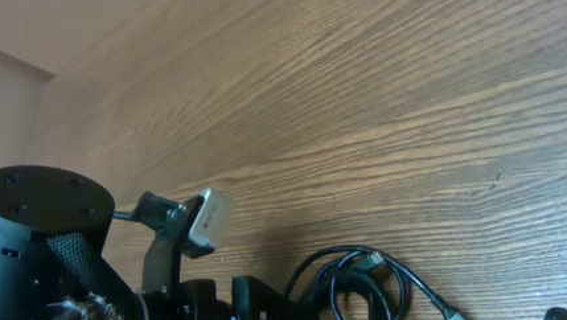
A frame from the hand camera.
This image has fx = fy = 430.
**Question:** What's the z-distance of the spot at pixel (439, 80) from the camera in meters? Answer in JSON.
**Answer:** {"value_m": 0.321}

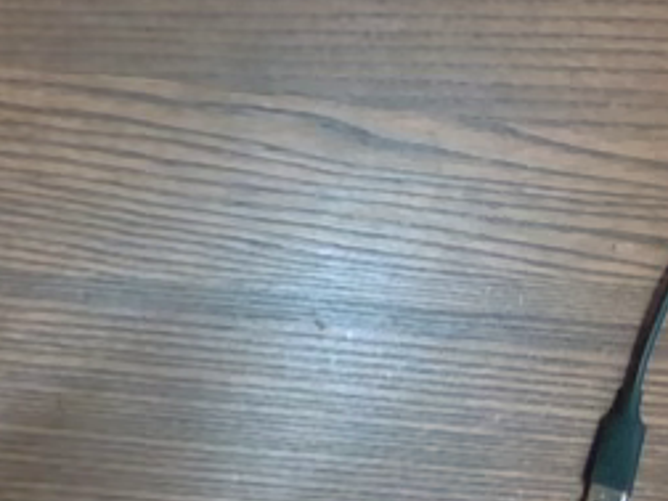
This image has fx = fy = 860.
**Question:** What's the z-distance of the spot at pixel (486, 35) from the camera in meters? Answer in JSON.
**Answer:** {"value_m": 0.333}

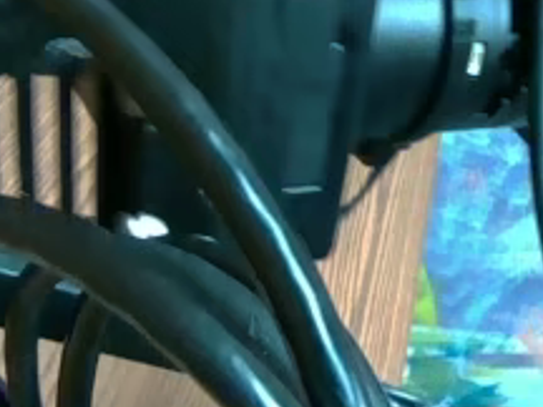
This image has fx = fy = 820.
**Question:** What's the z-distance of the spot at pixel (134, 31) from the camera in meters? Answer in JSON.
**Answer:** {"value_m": 0.091}

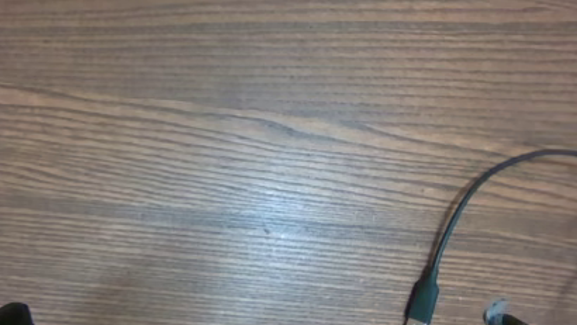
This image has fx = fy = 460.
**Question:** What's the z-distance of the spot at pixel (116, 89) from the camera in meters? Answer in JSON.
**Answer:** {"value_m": 0.304}

